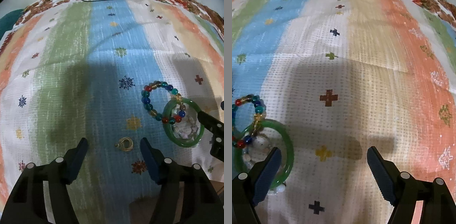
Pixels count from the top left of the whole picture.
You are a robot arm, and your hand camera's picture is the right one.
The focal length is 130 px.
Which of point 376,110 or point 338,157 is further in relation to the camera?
point 376,110

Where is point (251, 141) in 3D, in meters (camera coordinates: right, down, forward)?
(-0.098, 0.032, 0.115)

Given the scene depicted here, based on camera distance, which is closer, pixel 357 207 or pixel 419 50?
pixel 357 207

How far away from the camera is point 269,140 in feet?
0.391

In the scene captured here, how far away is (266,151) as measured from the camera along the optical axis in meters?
0.115

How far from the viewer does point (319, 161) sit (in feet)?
0.396

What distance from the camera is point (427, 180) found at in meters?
0.133

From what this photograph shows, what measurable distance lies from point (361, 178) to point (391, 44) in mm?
207

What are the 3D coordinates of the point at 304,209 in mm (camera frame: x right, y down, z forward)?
(-36, 98, 101)

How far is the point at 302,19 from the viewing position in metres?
0.186

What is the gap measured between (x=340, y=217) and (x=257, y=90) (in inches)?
6.83

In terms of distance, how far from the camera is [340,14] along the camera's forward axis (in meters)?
0.206

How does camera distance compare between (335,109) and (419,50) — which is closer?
(335,109)

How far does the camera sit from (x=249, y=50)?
0.155 m

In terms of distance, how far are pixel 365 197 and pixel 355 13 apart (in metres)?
0.310

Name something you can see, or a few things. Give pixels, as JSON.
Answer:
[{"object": "green bangle", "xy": [289, 147]}]

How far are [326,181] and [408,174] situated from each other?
7.6 cm

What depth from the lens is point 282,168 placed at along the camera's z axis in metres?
0.112
